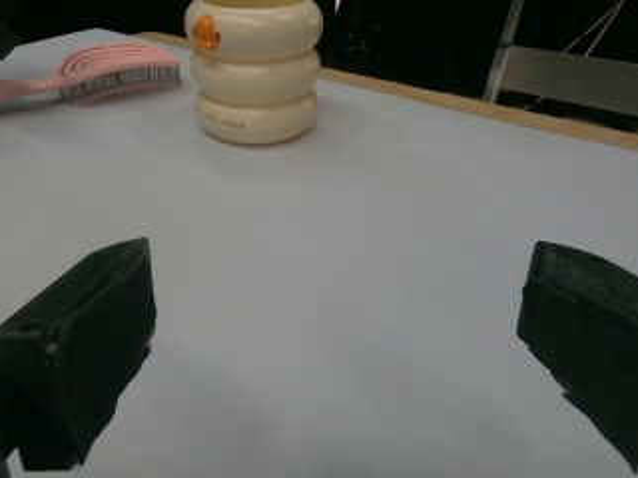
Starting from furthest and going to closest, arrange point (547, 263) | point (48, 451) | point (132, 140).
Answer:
point (132, 140) → point (547, 263) → point (48, 451)

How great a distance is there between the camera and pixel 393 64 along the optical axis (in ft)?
5.871

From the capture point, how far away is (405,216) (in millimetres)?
276

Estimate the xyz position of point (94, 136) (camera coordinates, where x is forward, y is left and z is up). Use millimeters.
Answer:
(345, 185, 85)

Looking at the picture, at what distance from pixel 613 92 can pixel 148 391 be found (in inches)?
72.29

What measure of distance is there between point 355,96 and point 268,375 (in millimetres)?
334

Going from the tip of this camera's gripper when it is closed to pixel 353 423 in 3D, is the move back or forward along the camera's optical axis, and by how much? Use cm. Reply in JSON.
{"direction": "forward", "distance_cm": 5.3}

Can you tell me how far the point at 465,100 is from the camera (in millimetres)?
508

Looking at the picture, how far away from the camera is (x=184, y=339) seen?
19.2 cm

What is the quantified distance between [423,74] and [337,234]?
5.357 ft

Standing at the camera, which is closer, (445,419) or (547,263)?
(547,263)

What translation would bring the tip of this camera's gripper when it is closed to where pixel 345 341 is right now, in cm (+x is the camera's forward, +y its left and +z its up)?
(8.3, -1.0, -4.0)

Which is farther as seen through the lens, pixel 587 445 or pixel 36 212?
pixel 36 212

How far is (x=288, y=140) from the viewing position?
35.4 centimetres

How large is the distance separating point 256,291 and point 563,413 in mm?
140

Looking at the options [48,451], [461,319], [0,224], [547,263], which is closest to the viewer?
[48,451]

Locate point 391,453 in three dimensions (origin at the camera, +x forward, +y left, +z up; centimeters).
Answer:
(15.8, -2.6, -7.7)

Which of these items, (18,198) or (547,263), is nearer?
(547,263)

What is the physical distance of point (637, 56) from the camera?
1.546 meters

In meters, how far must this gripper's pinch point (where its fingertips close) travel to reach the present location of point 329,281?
0.115

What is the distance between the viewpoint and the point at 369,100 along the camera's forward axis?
43.2 centimetres

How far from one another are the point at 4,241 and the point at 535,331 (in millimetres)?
268

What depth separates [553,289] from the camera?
81mm

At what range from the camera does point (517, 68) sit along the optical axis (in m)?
1.606

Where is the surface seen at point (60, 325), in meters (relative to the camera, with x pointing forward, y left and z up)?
(0.059, 0.036, -0.012)

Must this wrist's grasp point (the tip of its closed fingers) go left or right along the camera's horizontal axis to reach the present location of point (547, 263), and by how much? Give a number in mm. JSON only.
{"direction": "right", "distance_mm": 40}

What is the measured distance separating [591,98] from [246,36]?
1.683m
